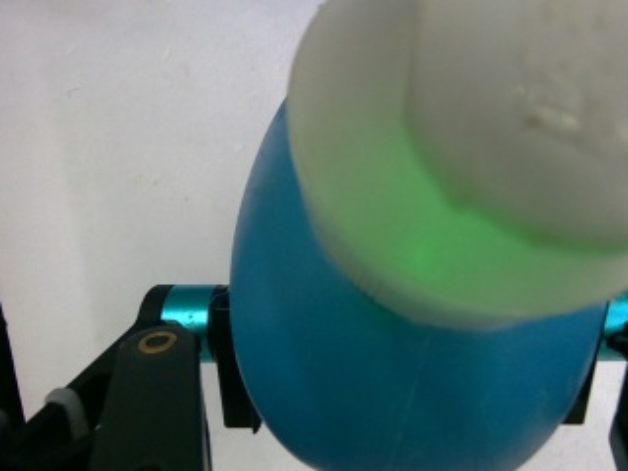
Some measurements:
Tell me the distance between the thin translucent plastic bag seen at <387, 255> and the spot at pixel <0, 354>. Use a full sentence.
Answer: I don't see a thin translucent plastic bag.
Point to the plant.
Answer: I can't answer that: there isn't a plant in the photo.
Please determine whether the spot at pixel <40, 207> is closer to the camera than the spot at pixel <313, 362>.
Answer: No.
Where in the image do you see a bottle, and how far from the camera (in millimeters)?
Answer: <389, 383>, 59 millimetres
